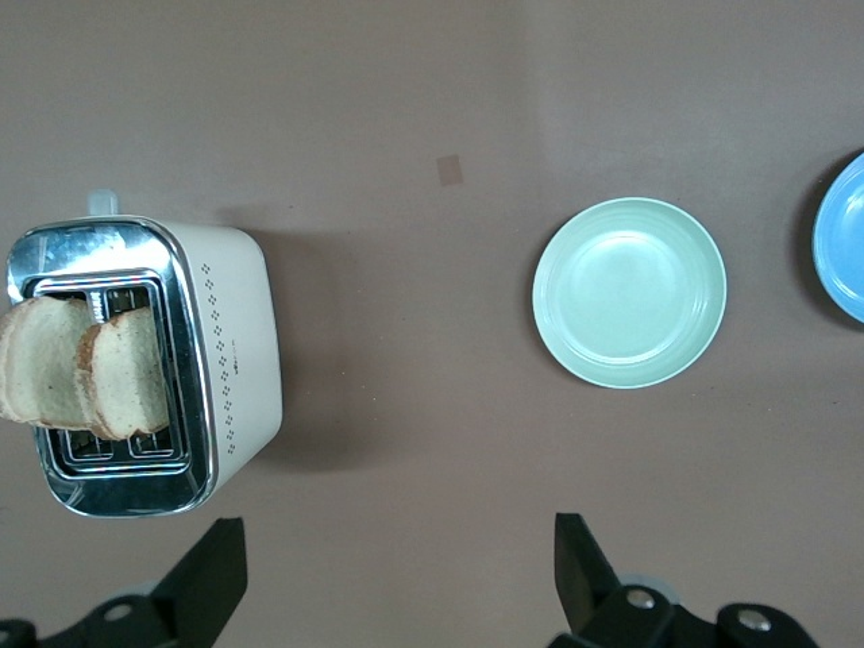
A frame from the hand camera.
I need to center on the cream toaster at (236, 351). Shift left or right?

left

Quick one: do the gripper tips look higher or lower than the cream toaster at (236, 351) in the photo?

lower

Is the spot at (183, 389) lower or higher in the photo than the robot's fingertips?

higher

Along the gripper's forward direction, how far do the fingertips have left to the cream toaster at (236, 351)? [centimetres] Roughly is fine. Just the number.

31

